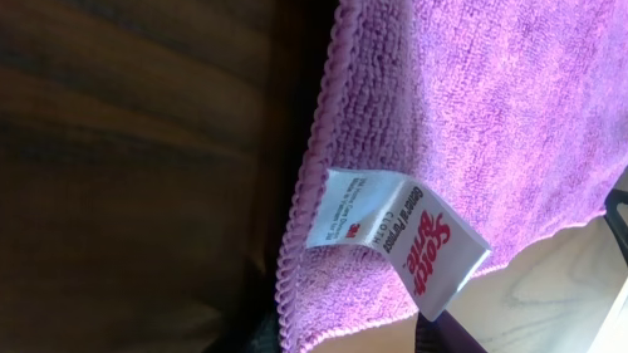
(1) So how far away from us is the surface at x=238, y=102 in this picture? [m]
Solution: 0.072
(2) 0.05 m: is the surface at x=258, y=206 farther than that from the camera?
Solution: yes
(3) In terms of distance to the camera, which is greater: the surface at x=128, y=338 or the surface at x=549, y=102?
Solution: surface at x=549, y=102
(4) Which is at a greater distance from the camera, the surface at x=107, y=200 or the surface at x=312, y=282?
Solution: surface at x=312, y=282
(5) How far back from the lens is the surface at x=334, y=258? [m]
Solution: 0.096
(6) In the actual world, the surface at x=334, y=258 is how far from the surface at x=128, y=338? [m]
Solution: 0.045
